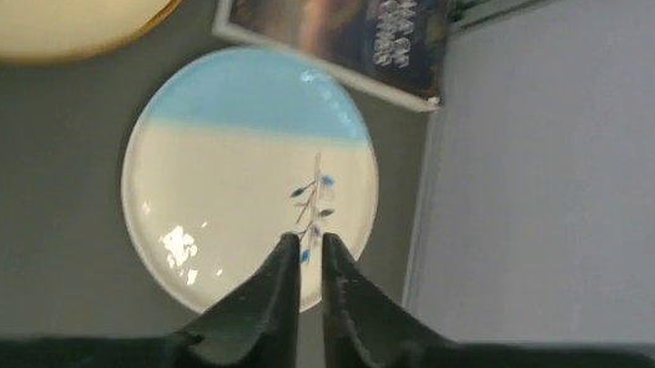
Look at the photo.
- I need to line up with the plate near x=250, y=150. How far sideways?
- 5.2 centimetres left
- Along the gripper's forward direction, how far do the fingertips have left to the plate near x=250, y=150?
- 17.9 centimetres
